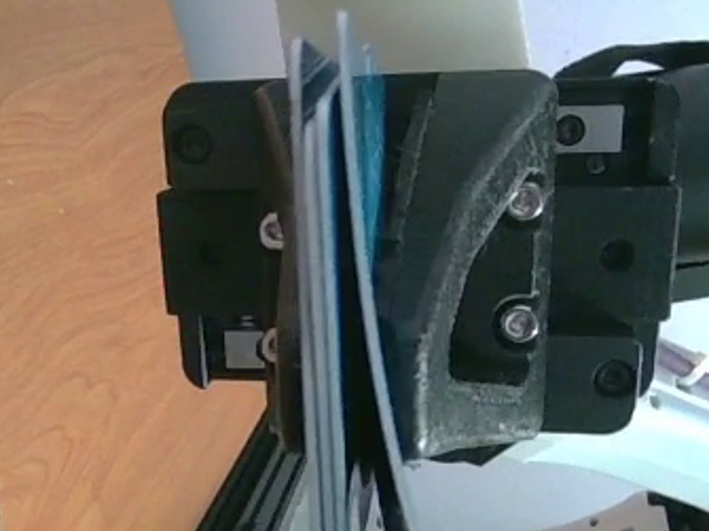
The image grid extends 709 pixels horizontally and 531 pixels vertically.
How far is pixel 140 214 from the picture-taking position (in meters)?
0.60

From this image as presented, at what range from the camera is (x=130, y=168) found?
1.968 ft

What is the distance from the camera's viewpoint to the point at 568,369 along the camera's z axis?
6.31 inches

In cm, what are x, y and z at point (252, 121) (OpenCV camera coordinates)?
(-1.9, -2.7, 15.9)

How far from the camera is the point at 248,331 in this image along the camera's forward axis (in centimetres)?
18.2

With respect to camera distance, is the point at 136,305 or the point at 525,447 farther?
the point at 136,305

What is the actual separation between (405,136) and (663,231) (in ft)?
0.23

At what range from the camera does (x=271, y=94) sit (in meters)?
0.14

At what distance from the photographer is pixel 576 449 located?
1.045 feet

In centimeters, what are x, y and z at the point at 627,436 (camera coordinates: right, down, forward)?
(10.6, 6.7, 32.1)

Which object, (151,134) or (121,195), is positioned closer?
(121,195)

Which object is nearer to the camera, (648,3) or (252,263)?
(252,263)

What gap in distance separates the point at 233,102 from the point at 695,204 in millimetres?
138

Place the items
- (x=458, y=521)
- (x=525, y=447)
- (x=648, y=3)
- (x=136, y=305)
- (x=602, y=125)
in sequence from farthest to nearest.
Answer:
(x=458, y=521), (x=648, y=3), (x=136, y=305), (x=525, y=447), (x=602, y=125)

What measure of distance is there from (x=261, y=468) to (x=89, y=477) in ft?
0.91

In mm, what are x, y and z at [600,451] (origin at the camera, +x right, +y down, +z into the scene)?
(96, 73, 323)

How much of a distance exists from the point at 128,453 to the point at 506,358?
16.83 inches

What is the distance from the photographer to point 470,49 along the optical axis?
0.533 feet

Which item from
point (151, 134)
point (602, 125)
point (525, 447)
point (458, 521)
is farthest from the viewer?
point (458, 521)

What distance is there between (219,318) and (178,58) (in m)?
0.59

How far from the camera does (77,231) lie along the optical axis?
20.35 inches

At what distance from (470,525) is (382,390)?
85.4cm

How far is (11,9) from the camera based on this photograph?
1.613 feet
